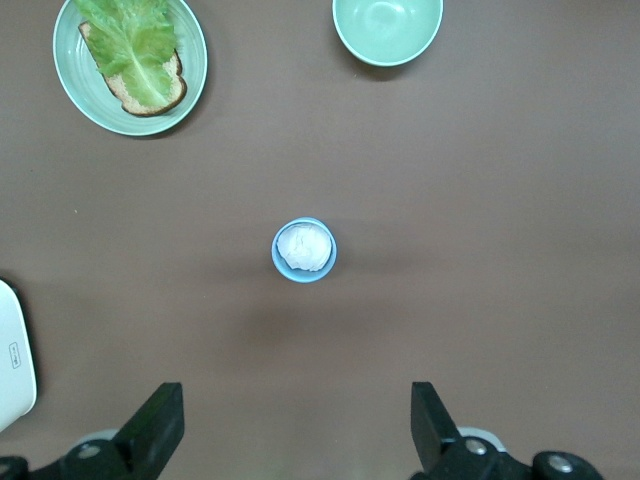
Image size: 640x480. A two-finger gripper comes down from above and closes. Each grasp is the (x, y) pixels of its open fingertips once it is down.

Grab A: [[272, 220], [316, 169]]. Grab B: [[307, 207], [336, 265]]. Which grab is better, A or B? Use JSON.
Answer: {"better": "B", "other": "slips"}

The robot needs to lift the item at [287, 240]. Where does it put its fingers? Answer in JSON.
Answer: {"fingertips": [[277, 225], [338, 251]]}

